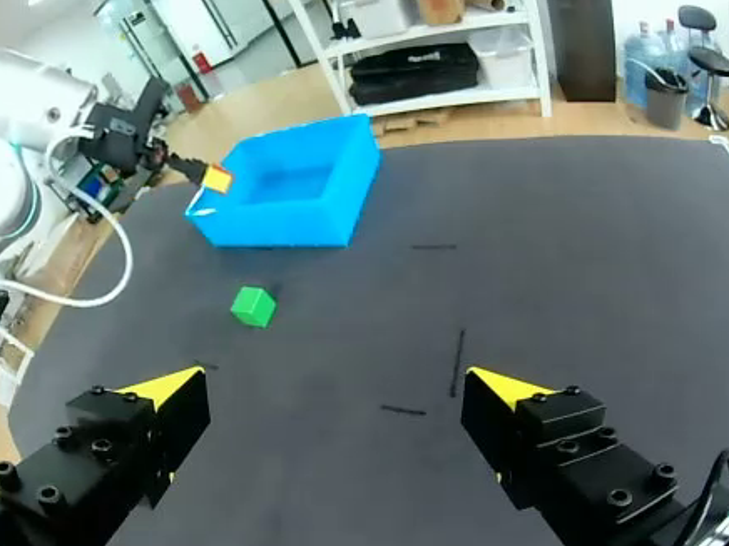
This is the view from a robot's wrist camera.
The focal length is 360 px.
Operator: What is the depth value of the green cube at x=253, y=304 in centimetres?
Robot: 34.7
Operator: How far into the scene is the box at x=291, y=186, counting from the camera in centimetres?
Robot: 50.4
Operator: How far away from the viewer does the surface at x=189, y=79 sit in centimetres?
Robot: 353.9
Operator: quick check: the surface at x=455, y=496 or the surface at x=154, y=59 closer to cam?
Robot: surface at x=455, y=496
Operator: Estimate the distance from the camera to the surface at x=81, y=341. In centimetres, please.
Robot: 46.6
Operator: Does the surface at x=271, y=116 lie farther from the camera than the surface at x=420, y=237? Yes or no?
Robot: Yes.
